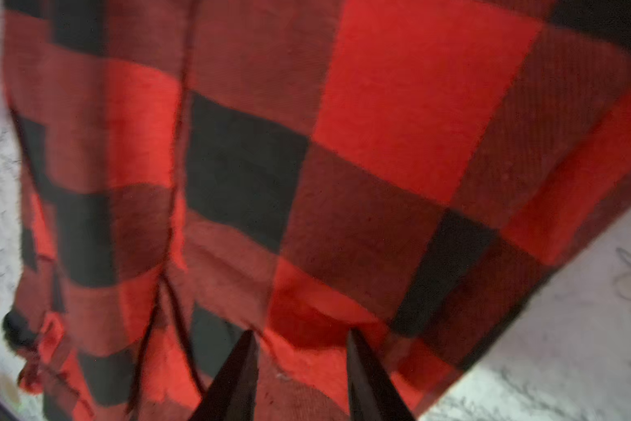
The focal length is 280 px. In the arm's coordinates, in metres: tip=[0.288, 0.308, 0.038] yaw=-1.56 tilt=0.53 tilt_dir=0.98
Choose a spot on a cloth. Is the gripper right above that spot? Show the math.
Cloth: at (326, 142)
Going straight down, the gripper lands at: (310, 329)
Gap right in the image ≈ 0.009 m
Gap up in the image ≈ 0.065 m
Image right, in the arm's axes = (cos(yaw), sin(yaw)) = (cos(-1.56), sin(-1.56)) = (0.011, -1.000)
Image up, in the arm's axes = (-sin(yaw), cos(yaw)) = (1.000, 0.011)
Move = gap right × image right + gap up × image up = 0.009 × (0.011, -1.000) + 0.065 × (1.000, 0.011) = (0.065, -0.008) m
New position = tip + move = (0.288, 0.308) + (0.065, -0.008) = (0.353, 0.300) m
Length of the move = √(0.065² + (-0.008)²) = 0.065 m
Lined up (within 0.02 m)? 0.065 ≥ 0.02, so no
